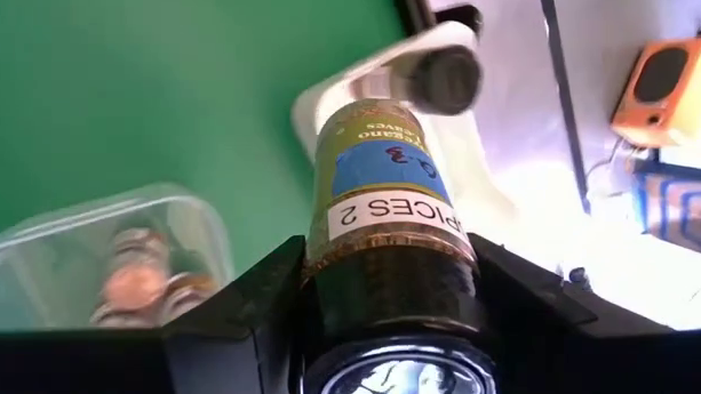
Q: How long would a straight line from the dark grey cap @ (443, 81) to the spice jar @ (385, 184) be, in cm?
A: about 18.3 cm
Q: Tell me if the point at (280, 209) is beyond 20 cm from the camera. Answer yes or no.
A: yes
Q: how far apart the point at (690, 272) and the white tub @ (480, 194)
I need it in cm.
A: about 256.7 cm
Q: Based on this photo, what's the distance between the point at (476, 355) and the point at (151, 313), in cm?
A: about 24.4 cm
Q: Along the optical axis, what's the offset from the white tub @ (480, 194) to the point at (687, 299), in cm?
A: about 178.1 cm
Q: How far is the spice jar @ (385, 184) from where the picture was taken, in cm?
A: about 9.5 cm
